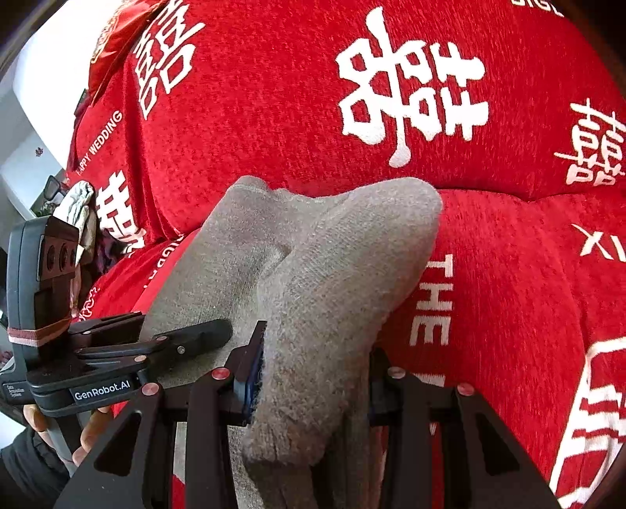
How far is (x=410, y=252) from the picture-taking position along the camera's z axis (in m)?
0.104

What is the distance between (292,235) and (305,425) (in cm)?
15.5

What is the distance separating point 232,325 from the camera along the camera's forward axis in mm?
149

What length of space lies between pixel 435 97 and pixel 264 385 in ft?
1.005

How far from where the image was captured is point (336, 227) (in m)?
0.132

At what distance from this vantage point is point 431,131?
0.723 feet

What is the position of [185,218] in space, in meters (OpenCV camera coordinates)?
(-0.282, -0.113, 0.502)

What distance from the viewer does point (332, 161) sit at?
29.7cm

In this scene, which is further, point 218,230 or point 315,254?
point 218,230

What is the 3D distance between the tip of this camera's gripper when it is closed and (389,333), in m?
0.093

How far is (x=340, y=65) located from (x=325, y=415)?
321mm

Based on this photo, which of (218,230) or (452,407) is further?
(218,230)

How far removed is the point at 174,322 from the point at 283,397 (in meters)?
0.117

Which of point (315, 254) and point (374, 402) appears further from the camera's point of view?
point (315, 254)

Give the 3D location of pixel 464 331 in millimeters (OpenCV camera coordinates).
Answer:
(129, 53, 162)

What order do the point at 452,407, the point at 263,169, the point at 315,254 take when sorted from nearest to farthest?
the point at 452,407 < the point at 315,254 < the point at 263,169

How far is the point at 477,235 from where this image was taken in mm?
220

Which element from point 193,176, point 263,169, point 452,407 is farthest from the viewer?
point 193,176

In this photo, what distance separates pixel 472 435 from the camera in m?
0.045

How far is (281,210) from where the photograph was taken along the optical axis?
0.226m

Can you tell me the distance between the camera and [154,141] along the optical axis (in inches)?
14.80

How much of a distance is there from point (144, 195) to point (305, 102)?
0.511 meters

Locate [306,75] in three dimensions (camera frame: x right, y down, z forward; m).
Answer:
(0.000, -0.237, 0.228)

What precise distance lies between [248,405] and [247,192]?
0.212 metres

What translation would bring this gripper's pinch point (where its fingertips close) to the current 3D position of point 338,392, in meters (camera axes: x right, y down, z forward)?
(0.010, 0.007, -0.054)

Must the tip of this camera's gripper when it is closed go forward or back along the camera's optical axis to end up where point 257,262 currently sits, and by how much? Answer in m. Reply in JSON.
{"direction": "forward", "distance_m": 0.045}

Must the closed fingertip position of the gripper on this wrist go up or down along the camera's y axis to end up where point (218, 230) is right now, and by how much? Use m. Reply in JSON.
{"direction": "up", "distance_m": 0.070}
